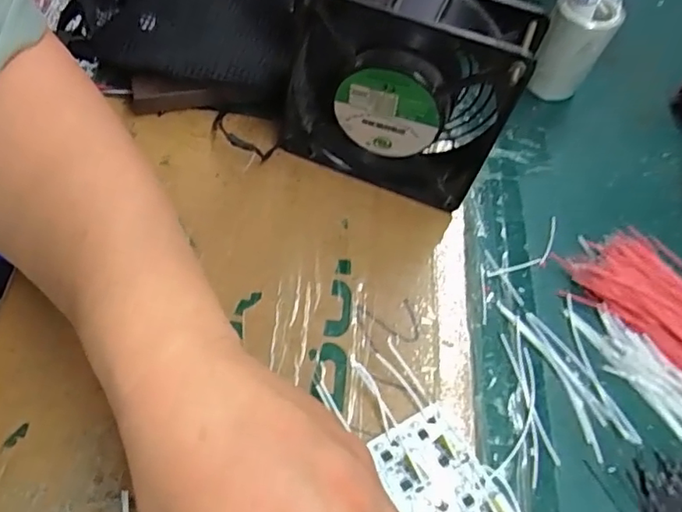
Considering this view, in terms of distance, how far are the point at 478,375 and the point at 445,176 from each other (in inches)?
4.54

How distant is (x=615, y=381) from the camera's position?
12.88 inches

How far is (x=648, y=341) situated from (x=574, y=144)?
0.150 metres

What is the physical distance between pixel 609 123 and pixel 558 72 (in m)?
0.056

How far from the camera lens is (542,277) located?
35.7 cm

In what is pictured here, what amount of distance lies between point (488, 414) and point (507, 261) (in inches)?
3.81

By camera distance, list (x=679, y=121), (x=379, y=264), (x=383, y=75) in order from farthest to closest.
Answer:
(x=679, y=121)
(x=379, y=264)
(x=383, y=75)

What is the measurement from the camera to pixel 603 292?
34.9cm

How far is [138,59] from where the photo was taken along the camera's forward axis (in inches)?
14.22

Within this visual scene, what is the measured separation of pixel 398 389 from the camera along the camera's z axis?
1.003 feet

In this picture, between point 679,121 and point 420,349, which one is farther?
point 679,121

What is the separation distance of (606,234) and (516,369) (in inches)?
4.26

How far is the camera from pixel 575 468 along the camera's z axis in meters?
0.303

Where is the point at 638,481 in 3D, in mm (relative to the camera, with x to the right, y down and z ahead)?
(143, 110, 302)

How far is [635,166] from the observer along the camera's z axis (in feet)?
1.356

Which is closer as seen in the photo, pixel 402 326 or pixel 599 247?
pixel 402 326

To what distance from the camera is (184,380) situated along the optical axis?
0.196 m

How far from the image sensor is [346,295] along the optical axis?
0.329 metres

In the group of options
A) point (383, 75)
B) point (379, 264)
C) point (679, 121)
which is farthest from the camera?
point (679, 121)

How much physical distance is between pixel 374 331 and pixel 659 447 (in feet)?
0.495

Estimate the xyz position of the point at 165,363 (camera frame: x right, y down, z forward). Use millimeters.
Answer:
(-63, 39, 198)

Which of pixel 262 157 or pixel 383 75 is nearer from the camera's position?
pixel 383 75

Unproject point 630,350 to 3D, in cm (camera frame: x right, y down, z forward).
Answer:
(15.6, 5.1, 33.6)
